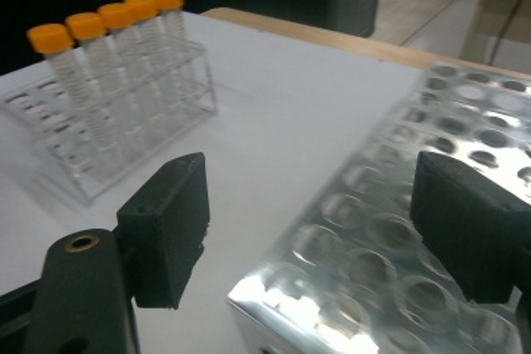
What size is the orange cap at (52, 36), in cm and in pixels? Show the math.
Real size ≈ 2.2 cm
Edge pixels: (31, 43), (67, 33)
Size in the image = √((67 − 31)² + (43 − 33)²) = 37 px
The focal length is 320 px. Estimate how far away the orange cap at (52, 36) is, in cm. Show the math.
Depth = focal length × real size / size in the image = 320 × 2.2 / 37 = 19.0 cm
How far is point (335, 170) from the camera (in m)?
0.28
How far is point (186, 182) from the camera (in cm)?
8.4
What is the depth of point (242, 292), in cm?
12.6
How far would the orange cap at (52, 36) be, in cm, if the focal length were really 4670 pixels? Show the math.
Depth = focal length × real size / size in the image = 4670 × 2.2 / 37 = 277.7 cm
